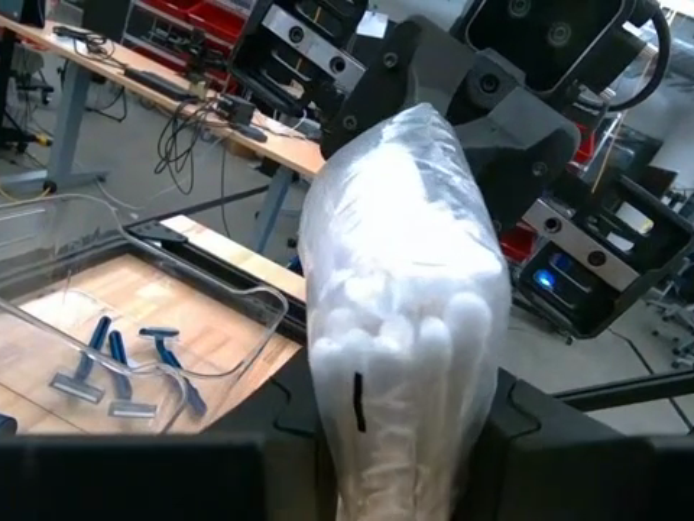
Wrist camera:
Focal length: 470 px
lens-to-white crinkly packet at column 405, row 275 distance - 7 cm.
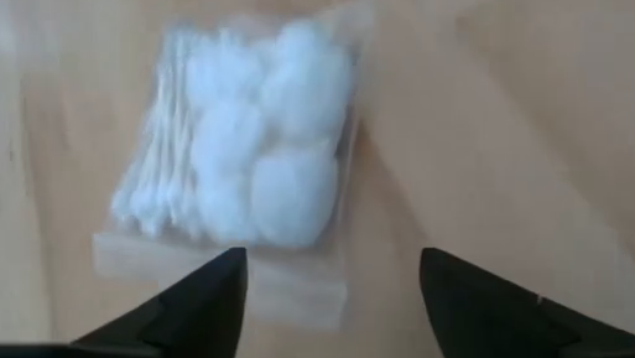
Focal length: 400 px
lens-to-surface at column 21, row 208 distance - 17 cm.
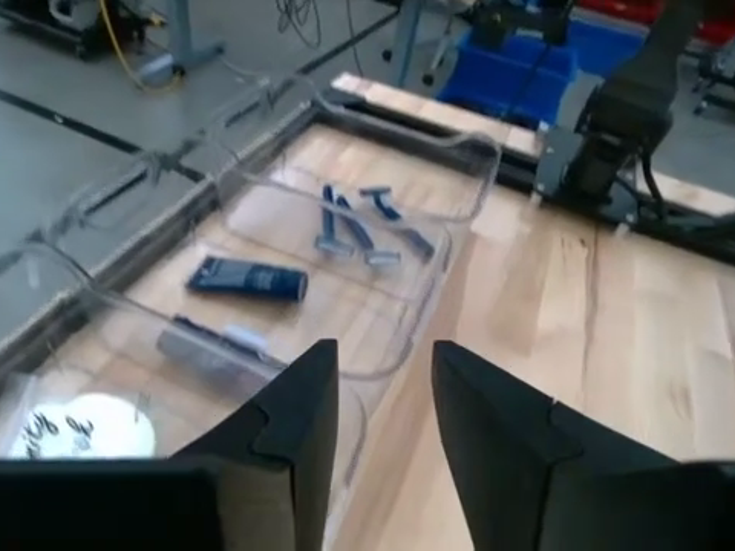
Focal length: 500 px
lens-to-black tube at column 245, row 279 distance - 42 cm.
